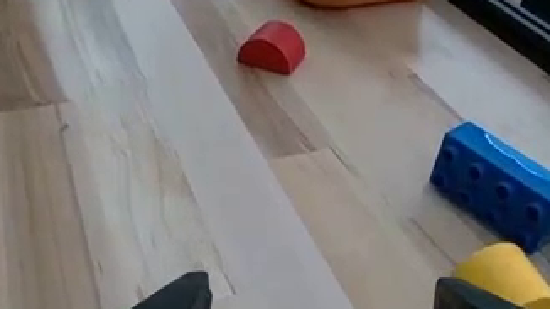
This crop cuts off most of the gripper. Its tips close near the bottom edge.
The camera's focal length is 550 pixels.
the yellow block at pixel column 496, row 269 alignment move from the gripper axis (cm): right 8.0; down 4.8
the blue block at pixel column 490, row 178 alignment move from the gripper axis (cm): right 9.0; down 2.3
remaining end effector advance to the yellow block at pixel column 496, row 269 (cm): 10.6
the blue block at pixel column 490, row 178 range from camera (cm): 25.8
